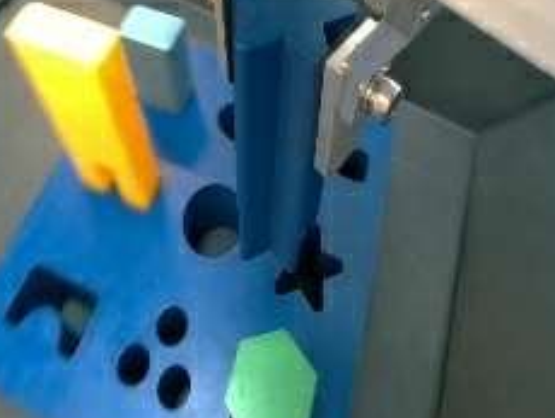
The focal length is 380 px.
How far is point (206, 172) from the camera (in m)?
0.273
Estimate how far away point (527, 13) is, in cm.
6.3
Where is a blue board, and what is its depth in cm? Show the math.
Pixel: (126, 264)
Endpoints: (33, 208), (358, 344)
Span in the image = √((358 - 33)² + (344 - 208)²) = 352 px
Actual span ≈ 22.6 cm
Depth = focal length × actual span / span in the image = 380 × 22.6 / 352 = 24.4 cm
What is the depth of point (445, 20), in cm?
31.9
